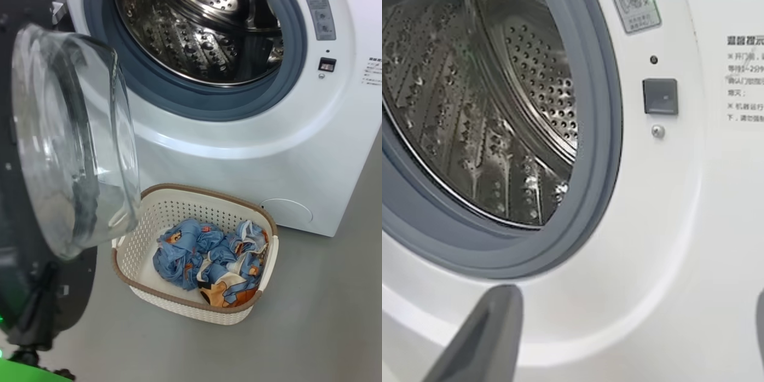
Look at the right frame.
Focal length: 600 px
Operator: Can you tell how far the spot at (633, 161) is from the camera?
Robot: Roughly 40 centimetres from the viewpoint.
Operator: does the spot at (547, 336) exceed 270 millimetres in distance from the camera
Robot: yes
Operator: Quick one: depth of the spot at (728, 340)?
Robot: Around 39 centimetres.
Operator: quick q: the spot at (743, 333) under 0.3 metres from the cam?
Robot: no
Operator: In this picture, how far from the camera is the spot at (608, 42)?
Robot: 38 centimetres from the camera.
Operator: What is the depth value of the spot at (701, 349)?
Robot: Estimated at 40 centimetres.
